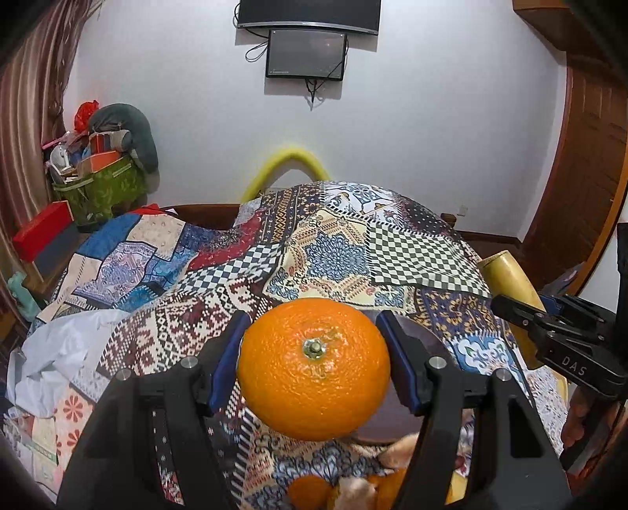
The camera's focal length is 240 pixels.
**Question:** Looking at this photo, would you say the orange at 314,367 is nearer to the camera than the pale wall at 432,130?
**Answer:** Yep.

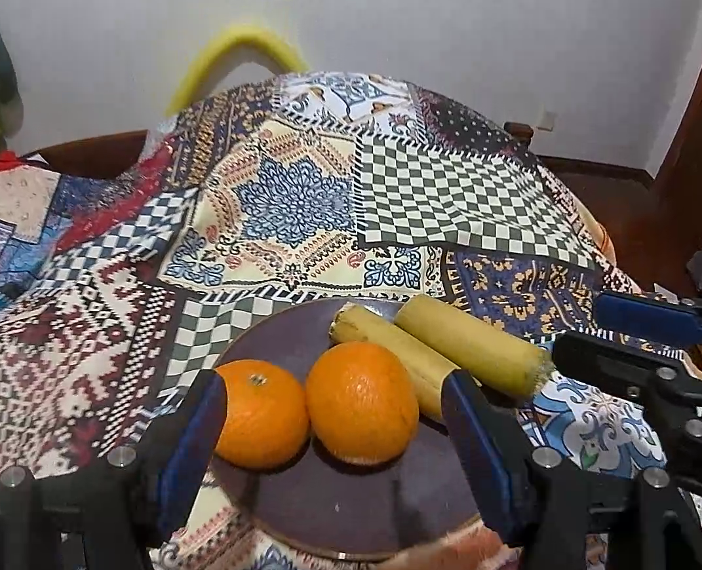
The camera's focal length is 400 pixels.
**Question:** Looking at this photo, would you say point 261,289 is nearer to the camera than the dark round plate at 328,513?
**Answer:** Nope.

